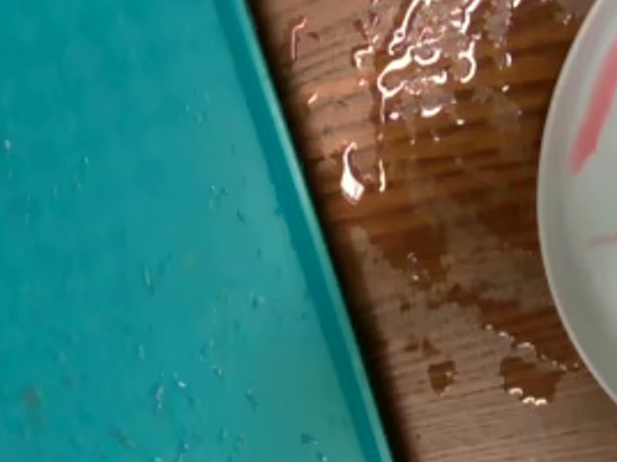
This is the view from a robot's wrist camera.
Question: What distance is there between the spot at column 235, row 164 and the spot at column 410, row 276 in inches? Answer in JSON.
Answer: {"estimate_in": 2.7}

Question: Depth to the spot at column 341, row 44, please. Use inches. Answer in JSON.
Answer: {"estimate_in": 9.1}

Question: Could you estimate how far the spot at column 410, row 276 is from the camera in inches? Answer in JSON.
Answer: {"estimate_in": 9.6}

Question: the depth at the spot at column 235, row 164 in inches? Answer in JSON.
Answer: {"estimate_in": 9.7}

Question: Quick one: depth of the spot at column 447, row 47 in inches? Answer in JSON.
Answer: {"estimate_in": 8.8}

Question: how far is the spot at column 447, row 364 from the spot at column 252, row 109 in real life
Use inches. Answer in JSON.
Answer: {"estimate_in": 4.1}

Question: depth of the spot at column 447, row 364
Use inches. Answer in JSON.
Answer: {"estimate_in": 9.8}

